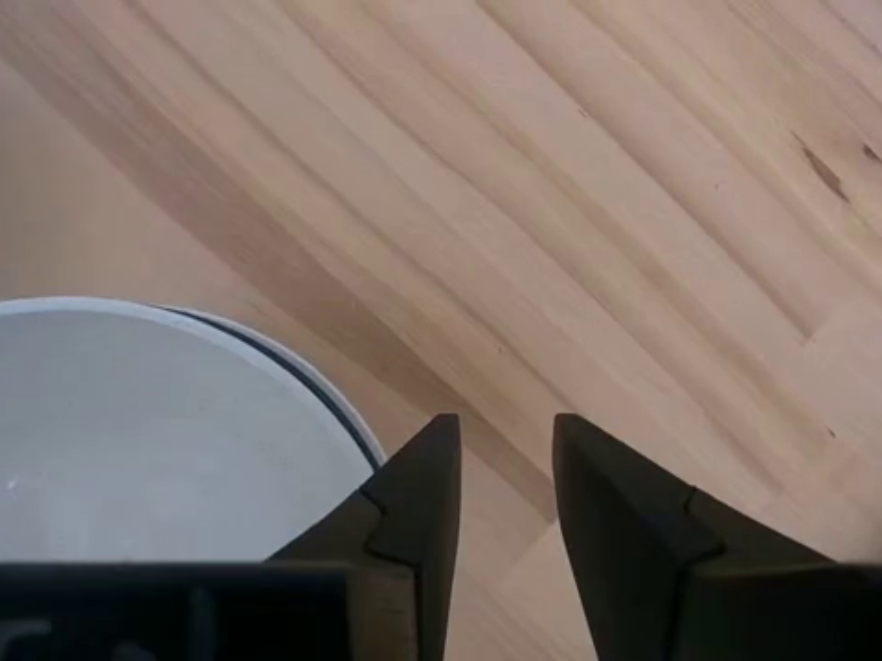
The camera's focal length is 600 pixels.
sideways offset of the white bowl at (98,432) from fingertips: 10.1 centimetres left
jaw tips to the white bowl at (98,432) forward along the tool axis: 3.4 centimetres
